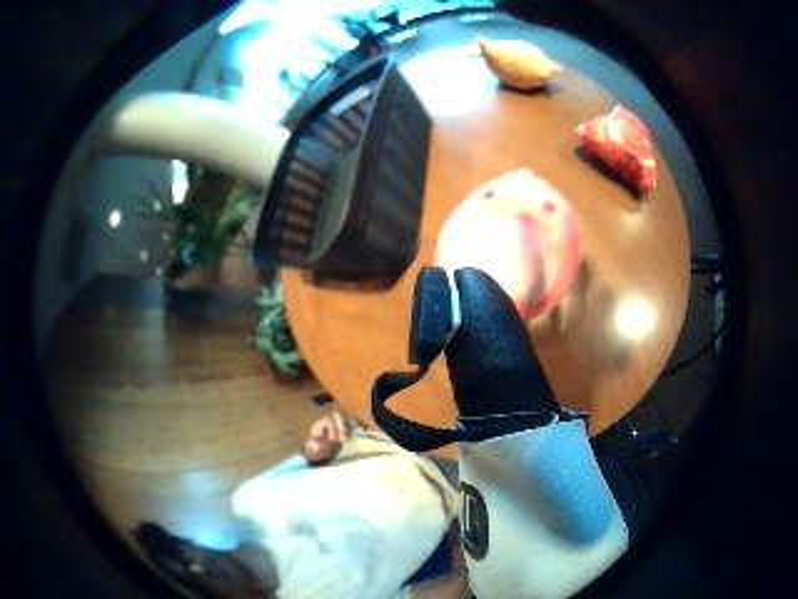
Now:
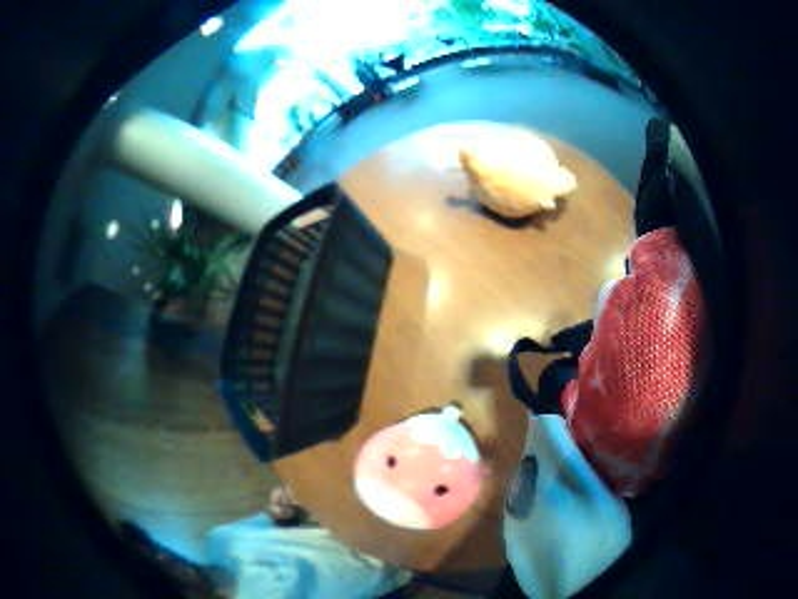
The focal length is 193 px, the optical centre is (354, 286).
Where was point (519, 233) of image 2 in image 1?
[532, 99]
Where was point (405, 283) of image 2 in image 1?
[454, 137]
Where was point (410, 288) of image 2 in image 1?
[460, 138]
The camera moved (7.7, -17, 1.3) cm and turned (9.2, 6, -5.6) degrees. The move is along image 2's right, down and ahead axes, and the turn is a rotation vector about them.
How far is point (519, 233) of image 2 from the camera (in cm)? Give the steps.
Same point in image 1: (532, 99)
Lens distortion: too large to triangulate
Estimated depth ≈ 18.4 cm
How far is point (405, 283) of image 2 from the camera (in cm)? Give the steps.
Same point in image 1: (454, 137)
Lens distortion: too large to triangulate
Estimated depth ≈ 26.2 cm
